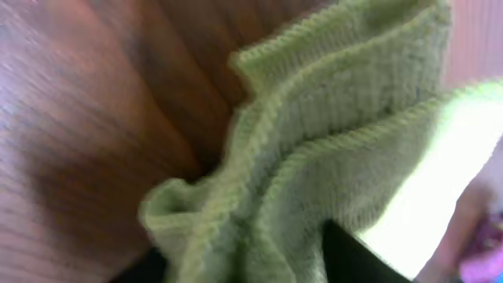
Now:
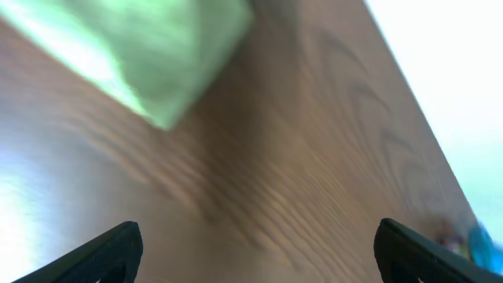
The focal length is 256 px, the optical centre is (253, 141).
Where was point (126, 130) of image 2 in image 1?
out of view
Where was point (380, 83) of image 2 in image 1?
out of view
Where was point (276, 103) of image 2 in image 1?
out of view
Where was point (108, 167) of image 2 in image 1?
out of view
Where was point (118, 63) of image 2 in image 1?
out of view
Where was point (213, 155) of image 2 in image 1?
out of view
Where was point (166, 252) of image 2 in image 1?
out of view
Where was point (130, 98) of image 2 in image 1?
out of view
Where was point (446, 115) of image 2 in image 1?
out of view
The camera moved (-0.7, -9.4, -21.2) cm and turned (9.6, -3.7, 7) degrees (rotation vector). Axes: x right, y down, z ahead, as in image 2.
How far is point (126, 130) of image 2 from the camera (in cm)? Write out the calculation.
Match in image 1: out of view, so can't triangulate
Depth ≈ 21.5 cm
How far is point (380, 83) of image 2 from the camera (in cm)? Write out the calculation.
Match in image 1: out of view, so can't triangulate
Depth ≈ 38.7 cm
